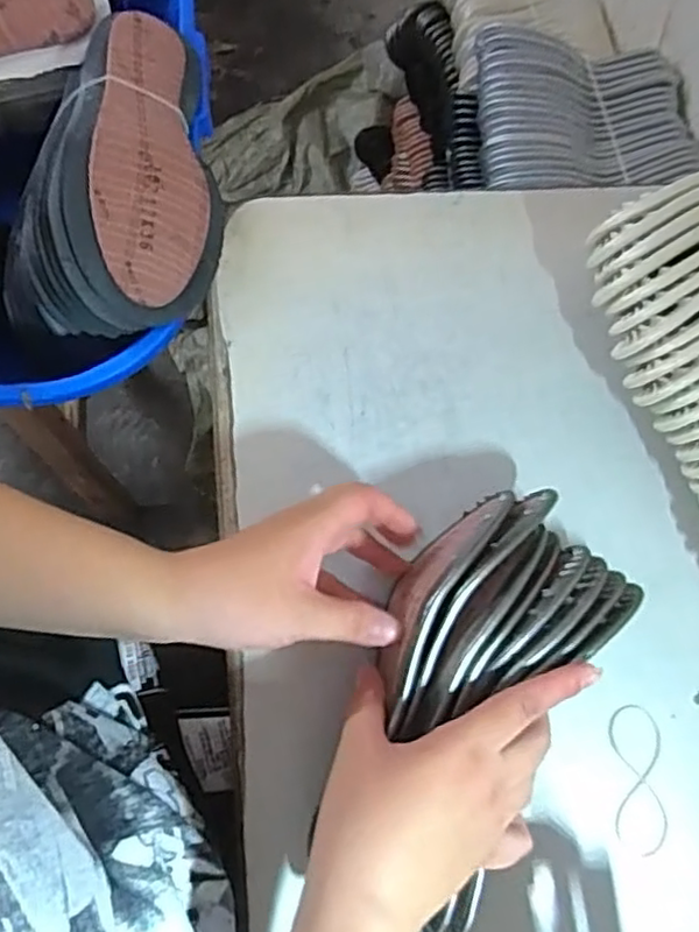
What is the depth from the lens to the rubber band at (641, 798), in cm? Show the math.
Opposite edges: (633, 703), (643, 858)
Physical size parallel to the image plane ≈ 9.3 cm
Size in pixels = √((643 − 633)² + (858 − 703)²) = 155 px
Focal length ≈ 740 px
Depth = focal length × physical size ÷ size in pixels = 740 × 9.3 ÷ 155 = 44.4 cm
